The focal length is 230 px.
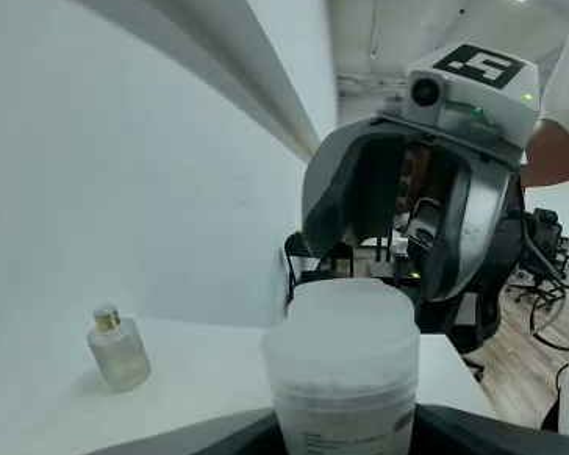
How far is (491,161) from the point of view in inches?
4.08

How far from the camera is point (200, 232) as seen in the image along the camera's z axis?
72.3 cm

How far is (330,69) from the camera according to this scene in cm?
268.6

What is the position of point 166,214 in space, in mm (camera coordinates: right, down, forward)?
(-284, -38, 582)

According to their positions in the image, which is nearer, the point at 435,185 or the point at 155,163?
the point at 435,185

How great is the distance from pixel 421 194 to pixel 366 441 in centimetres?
15.6

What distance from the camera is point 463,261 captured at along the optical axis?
71mm

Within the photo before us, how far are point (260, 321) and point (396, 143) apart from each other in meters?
1.14

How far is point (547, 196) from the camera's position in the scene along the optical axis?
311.4cm

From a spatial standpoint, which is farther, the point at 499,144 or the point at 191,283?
the point at 191,283

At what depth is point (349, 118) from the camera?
4.31 m

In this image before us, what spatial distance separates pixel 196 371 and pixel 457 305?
982 mm

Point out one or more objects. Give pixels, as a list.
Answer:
- lid (338, 336)
- small glass bottle (119, 349)

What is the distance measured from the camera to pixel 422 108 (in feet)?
0.43

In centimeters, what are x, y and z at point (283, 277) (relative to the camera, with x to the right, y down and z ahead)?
(-1.2, 33.0, 157.9)

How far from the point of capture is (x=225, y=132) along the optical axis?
0.87 m

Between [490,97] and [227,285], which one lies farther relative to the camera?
[227,285]

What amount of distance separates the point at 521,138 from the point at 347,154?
0.360 feet
